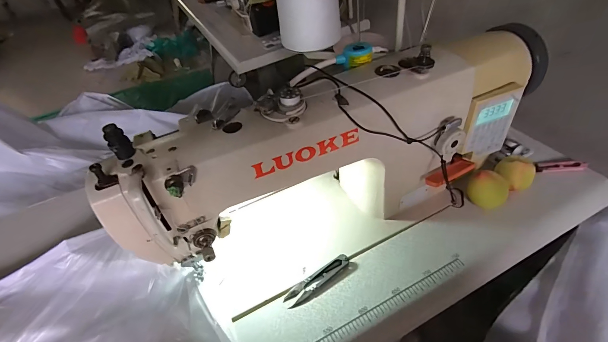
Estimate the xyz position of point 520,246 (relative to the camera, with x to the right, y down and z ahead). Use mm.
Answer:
(314, 110, 447)

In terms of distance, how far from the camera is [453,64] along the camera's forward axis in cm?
38.2

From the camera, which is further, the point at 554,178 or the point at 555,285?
the point at 555,285

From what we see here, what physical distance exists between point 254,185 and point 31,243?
628 mm

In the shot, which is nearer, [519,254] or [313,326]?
[313,326]

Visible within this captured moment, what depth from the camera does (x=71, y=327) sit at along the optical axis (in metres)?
0.398

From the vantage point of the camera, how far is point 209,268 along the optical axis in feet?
1.501

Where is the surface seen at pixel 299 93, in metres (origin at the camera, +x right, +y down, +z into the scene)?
(-0.005, -0.085, 0.336)

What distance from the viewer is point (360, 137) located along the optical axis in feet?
1.177

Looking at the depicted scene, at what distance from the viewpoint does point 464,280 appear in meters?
0.416

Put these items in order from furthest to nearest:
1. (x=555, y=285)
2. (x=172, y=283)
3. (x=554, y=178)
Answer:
(x=555, y=285), (x=554, y=178), (x=172, y=283)

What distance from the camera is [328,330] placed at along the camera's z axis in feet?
1.249

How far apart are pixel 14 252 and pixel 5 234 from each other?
41mm

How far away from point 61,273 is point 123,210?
23.5cm

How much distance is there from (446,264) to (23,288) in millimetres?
593

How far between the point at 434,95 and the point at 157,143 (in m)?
0.324

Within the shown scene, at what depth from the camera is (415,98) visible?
0.365 metres

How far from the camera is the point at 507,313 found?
0.558 metres

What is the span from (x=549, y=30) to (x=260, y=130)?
823 mm

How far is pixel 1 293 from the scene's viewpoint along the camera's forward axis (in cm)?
43.3

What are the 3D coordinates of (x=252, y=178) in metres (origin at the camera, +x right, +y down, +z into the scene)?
(-0.055, 0.009, 0.332)

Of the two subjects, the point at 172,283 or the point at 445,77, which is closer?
the point at 445,77

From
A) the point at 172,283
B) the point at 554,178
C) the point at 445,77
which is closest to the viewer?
the point at 445,77
